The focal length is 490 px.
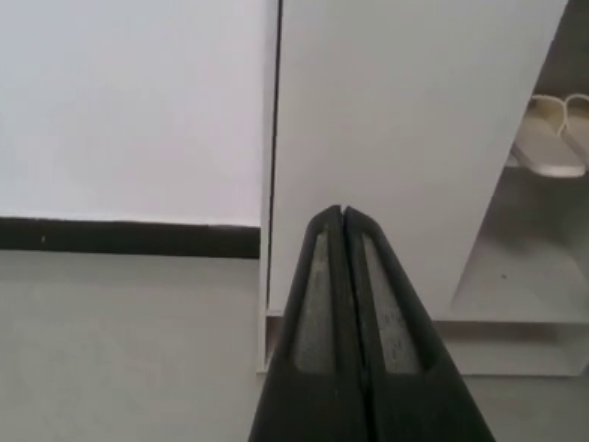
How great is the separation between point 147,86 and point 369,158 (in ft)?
0.95

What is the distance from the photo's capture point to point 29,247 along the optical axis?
646 millimetres

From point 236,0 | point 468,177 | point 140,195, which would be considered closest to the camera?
point 468,177

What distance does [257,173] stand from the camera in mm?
608

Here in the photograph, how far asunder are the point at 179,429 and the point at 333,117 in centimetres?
35.6

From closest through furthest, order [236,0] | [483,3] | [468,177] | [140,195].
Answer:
[483,3], [468,177], [236,0], [140,195]

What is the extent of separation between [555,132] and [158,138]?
0.42 metres

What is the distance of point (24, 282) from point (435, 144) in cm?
53.0

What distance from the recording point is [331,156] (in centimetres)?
37.7

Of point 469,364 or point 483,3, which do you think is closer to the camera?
point 483,3

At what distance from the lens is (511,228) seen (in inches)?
24.06

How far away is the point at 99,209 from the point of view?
0.63m

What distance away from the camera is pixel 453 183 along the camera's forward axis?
39.9 centimetres

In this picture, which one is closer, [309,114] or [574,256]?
[309,114]

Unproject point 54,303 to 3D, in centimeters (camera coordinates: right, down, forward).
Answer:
(-29.6, 10.1, 60.2)

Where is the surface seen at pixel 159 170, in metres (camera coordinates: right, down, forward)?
(-0.164, -0.062, 0.602)

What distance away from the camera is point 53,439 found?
19.00 inches

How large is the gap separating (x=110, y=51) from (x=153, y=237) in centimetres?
23.5

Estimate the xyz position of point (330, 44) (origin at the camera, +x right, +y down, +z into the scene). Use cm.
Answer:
(2.3, -11.6, 32.6)

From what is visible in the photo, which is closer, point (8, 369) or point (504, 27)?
point (504, 27)

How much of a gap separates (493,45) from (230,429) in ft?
1.40

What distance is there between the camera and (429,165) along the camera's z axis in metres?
0.39

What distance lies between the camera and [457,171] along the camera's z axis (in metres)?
0.39
